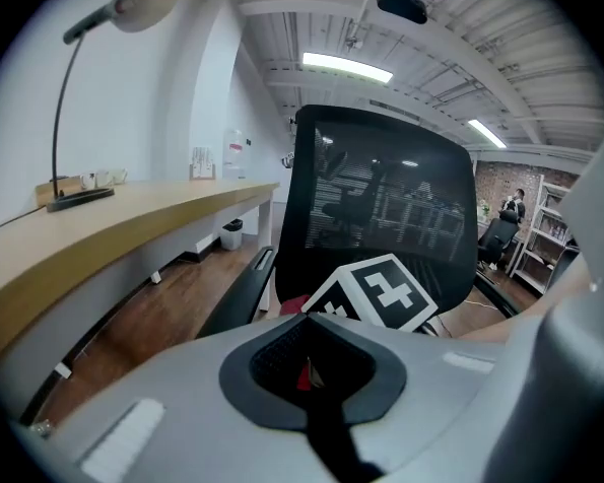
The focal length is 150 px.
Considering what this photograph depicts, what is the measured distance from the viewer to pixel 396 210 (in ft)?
0.93

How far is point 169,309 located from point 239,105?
103.41 inches

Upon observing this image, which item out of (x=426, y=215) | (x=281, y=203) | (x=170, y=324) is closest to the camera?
(x=426, y=215)

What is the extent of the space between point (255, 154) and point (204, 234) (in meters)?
3.14

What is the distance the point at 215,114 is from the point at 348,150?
1488 millimetres

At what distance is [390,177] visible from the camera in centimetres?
28.3

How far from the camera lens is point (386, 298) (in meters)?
0.10

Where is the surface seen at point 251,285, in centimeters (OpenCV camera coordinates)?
(-6.4, 5.6, 18.5)

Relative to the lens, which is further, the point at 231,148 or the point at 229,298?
the point at 231,148

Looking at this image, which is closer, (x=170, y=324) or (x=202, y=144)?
(x=170, y=324)

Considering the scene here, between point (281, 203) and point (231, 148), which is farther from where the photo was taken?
point (281, 203)

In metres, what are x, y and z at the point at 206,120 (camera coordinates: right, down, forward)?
(-0.791, -1.005, 0.948)

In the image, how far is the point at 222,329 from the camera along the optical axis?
0.394 ft

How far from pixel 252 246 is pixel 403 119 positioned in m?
4.32

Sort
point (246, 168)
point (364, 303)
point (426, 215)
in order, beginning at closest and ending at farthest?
1. point (364, 303)
2. point (426, 215)
3. point (246, 168)

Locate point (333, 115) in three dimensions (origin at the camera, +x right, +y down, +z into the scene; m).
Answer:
(0.071, -0.287, 0.285)

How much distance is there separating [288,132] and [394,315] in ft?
18.62

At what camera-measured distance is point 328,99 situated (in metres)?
2.95

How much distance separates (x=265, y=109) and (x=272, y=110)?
1.894ft

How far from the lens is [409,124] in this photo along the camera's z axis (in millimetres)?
286

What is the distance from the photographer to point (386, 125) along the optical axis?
0.29 m

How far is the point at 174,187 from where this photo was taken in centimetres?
27.6

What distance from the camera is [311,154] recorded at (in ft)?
0.92
